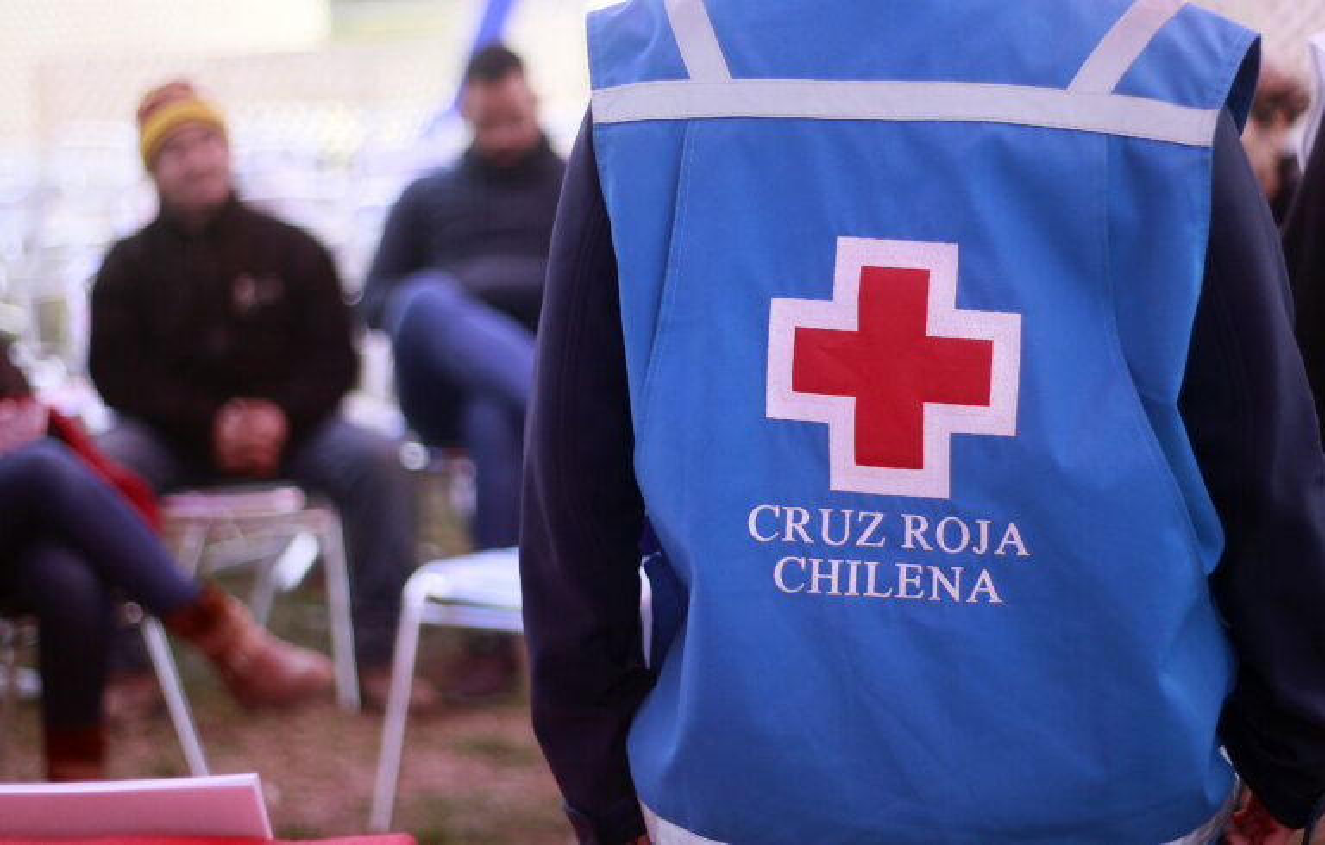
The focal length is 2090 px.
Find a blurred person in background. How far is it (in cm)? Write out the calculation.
Position in the image: (475, 304)
Opposite edges: (464, 692), (480, 50)
Size in the image = √((480 - 464)² + (692 - 50)²) = 642 px
True size ≈ 116.5 cm
Distance from the camera = focal length · true size / size in the image = 2090 · 116.5 / 642 = 379.3 cm
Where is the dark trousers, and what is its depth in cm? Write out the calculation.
Position in the image: (339, 481)
Opposite edges: (121, 419), (411, 557)
Size in the image = √((411 - 121)² + (557 - 419)²) = 321 px
True size ≈ 55.7 cm
Distance from the camera = focal length · true size / size in the image = 2090 · 55.7 / 321 = 362.7 cm
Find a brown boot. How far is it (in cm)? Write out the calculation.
Position in the image: (251, 652)
Opposite edges: (176, 611), (318, 694)
Size in the image = √((318 - 176)² + (694 - 611)²) = 164 px
True size ≈ 25.8 cm
Distance from the camera = focal length · true size / size in the image = 2090 · 25.8 / 164 = 328.8 cm
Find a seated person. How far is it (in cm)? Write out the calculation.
Position in the image: (244, 363)
Opposite edges: (140, 109), (420, 694)
Size in the image = √((420 - 140)² + (694 - 109)²) = 649 px
True size ≈ 116.0 cm
Distance from the camera = focal length · true size / size in the image = 2090 · 116.0 / 649 = 373.6 cm
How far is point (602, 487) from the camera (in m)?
1.970
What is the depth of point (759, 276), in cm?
188.6
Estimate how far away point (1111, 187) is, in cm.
186.8
